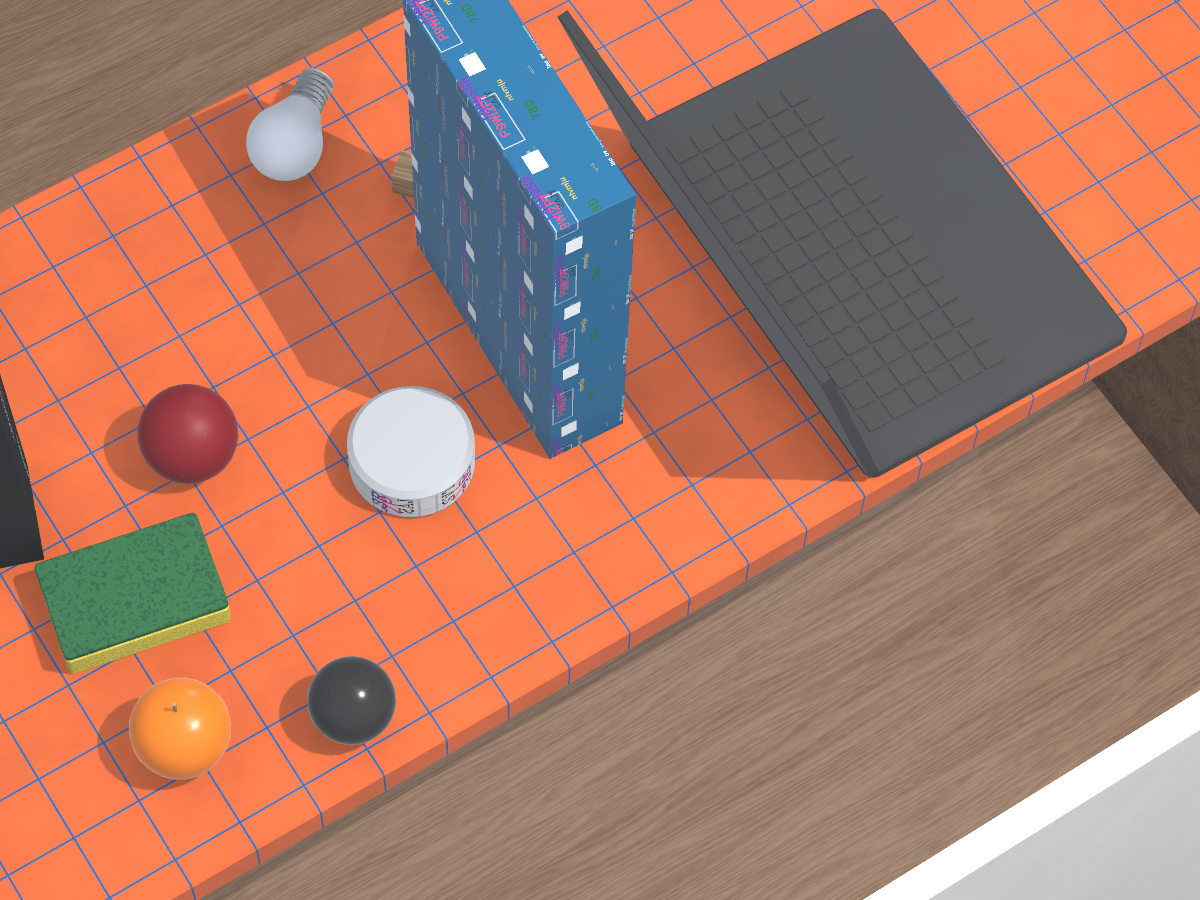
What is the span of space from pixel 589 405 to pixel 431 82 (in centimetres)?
25.5

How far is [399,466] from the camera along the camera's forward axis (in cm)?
214.6

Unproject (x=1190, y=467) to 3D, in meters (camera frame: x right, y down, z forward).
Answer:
(0.539, 0.016, 2.955)

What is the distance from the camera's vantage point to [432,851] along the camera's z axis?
2.823 metres

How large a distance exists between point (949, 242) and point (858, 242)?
0.064m

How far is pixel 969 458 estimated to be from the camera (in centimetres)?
301.0

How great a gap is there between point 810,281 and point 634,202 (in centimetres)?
32.3

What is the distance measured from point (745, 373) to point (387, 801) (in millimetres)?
773

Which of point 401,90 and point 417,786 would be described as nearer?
point 401,90

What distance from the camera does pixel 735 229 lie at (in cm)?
226.1

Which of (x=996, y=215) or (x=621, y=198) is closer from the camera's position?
(x=621, y=198)

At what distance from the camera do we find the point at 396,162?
226.9cm

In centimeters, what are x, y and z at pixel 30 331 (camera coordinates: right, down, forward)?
(-39.1, -8.1, 222.7)

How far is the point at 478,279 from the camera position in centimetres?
214.7

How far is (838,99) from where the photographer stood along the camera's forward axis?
2313 mm

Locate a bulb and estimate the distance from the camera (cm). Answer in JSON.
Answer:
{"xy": [291, 129], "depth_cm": 224.4}

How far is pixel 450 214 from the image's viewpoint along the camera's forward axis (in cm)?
213.7

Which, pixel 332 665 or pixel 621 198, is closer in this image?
pixel 621 198

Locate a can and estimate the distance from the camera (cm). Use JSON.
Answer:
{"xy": [411, 451], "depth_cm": 215.1}
